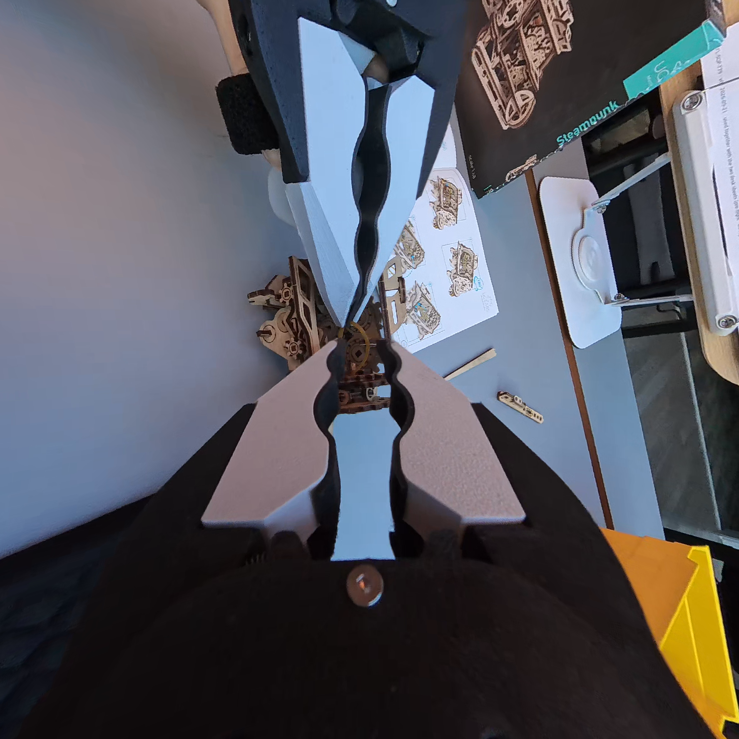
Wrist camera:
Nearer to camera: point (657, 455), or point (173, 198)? point (173, 198)
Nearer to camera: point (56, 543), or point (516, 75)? point (56, 543)
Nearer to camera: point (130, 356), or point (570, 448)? point (130, 356)
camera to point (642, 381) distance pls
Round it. The camera is 246cm from point (642, 381).
